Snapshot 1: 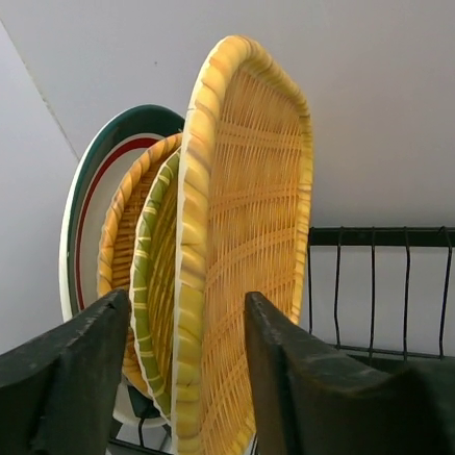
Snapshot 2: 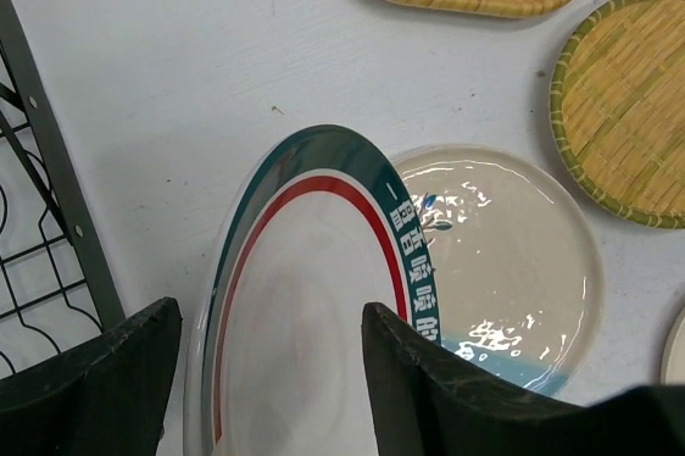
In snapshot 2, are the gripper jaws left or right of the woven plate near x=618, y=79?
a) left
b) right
a
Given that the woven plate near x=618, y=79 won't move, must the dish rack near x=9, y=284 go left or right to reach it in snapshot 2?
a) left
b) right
b
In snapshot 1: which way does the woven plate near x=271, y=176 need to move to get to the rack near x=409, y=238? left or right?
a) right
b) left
a
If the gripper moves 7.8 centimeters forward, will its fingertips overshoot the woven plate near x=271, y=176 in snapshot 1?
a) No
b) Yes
a
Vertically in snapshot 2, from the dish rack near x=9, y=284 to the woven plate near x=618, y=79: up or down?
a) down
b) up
b
